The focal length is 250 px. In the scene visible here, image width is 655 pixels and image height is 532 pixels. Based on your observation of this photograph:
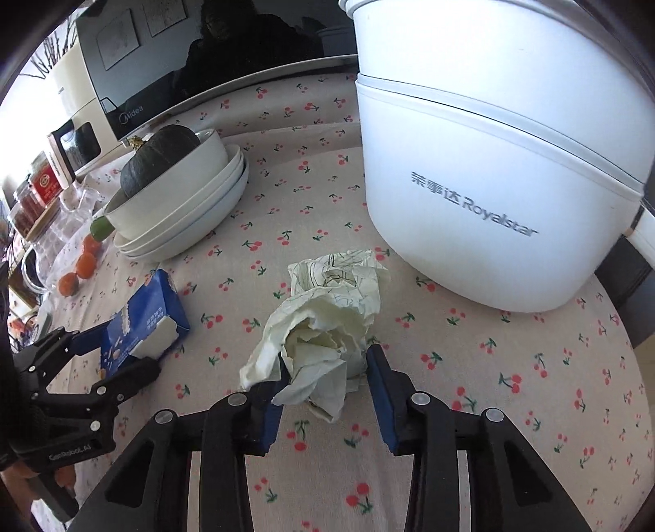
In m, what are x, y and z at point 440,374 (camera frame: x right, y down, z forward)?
(0.061, 0.048, 0.124)

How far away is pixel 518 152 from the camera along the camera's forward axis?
0.063m

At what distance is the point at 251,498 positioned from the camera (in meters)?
0.092

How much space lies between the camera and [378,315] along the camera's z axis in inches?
5.95

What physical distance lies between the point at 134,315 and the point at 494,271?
23.1cm

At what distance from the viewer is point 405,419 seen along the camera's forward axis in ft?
0.223

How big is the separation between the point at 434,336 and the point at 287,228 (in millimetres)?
145

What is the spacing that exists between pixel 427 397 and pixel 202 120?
0.345 meters

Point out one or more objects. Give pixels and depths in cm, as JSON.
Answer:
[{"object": "tabletop", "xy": [470, 368], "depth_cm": 12.3}, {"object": "crumpled paper", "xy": [327, 311], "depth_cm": 9.8}, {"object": "white electric pot", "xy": [491, 163], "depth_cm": 7.5}]

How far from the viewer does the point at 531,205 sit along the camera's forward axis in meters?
0.074

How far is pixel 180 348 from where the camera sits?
0.492 ft

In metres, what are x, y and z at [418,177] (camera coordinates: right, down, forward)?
(0.043, -0.053, 0.107)

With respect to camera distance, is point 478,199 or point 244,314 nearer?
point 478,199

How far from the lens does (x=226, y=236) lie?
0.700 feet

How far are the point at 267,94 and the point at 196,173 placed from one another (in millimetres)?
145

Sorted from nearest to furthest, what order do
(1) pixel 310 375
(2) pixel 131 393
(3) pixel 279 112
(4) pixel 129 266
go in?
(1) pixel 310 375, (2) pixel 131 393, (4) pixel 129 266, (3) pixel 279 112

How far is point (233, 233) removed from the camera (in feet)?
0.705

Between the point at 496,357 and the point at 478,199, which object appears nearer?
the point at 478,199
